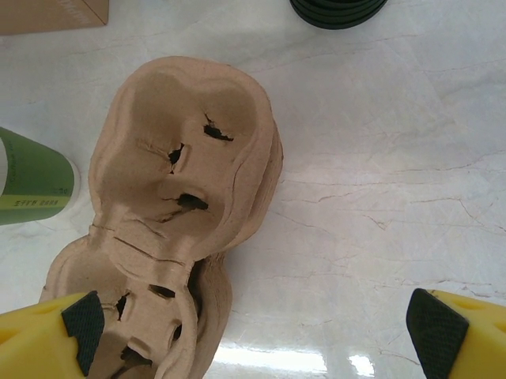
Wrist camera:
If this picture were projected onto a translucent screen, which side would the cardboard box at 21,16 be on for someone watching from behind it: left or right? Right.
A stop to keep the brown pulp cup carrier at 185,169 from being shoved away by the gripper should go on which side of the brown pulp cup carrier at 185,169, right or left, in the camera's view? Left.
